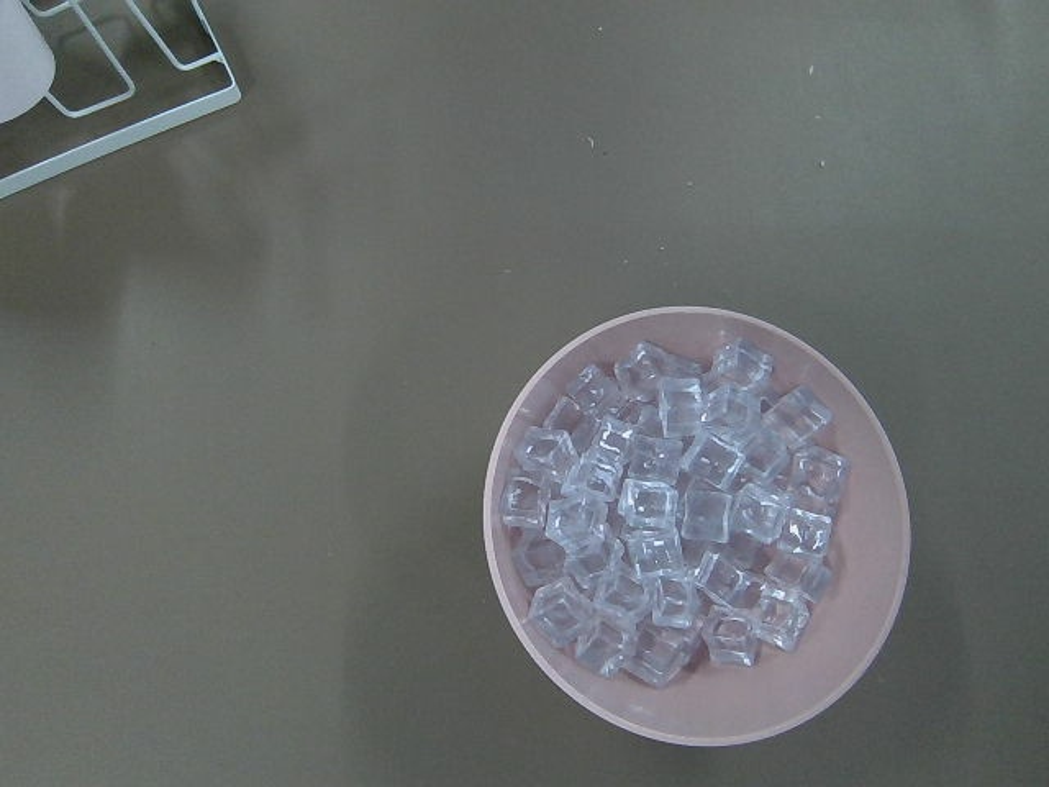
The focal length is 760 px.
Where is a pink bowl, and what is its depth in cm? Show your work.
Pixel: (715, 705)
Opposite edges: (696, 307), (696, 745)
Size in the image = 745 - 307 = 438 px
Real size ≈ 19.9 cm
Distance = focal length · real size / size in the image = 760 · 19.9 / 438 = 34.5 cm
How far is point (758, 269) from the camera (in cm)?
48.7
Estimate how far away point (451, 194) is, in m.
0.484
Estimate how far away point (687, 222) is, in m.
0.491
